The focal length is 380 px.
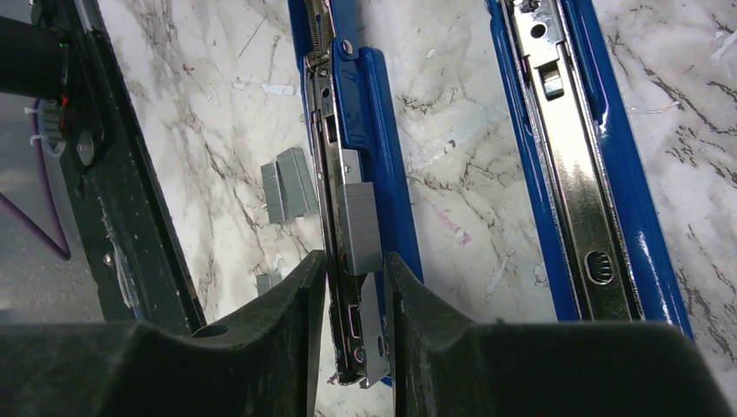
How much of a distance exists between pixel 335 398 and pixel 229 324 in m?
0.143

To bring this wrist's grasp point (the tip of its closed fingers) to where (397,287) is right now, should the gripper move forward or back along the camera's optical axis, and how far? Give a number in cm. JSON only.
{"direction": "back", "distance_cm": 4.7}

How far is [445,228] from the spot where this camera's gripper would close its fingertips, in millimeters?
40

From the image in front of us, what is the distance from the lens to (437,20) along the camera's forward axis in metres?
0.155

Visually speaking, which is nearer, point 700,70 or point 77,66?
point 700,70

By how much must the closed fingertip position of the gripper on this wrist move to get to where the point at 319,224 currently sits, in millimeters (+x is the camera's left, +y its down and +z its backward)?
(22, -12, -48)

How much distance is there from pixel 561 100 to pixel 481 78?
0.044m

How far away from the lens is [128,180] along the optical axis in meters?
0.313

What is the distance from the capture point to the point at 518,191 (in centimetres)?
14.2

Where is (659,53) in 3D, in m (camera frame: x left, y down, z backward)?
(-0.090, -0.049, -0.116)

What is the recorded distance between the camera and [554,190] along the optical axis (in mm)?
111

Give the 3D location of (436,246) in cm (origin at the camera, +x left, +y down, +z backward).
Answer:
(-2.8, 1.5, -16.1)

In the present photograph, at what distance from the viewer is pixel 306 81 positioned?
16.2 centimetres

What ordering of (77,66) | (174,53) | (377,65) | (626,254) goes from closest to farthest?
(626,254) → (377,65) → (174,53) → (77,66)

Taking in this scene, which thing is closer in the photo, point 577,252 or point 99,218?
point 577,252

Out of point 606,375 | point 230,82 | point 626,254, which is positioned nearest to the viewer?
point 606,375

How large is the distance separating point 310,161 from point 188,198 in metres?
0.118

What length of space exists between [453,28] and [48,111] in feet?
1.308

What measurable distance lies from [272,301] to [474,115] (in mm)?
105

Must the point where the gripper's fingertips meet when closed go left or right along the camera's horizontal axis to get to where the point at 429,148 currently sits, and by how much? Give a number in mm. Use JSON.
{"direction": "right", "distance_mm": 30}

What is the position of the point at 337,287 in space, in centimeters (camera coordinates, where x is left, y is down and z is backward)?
(1.3, 3.1, -15.0)

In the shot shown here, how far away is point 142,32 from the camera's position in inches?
11.26

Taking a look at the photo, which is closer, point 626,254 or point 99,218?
point 626,254

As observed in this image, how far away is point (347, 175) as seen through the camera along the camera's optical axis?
0.151m

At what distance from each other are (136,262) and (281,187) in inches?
7.52

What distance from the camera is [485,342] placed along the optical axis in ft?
0.108

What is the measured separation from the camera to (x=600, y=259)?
0.105 m
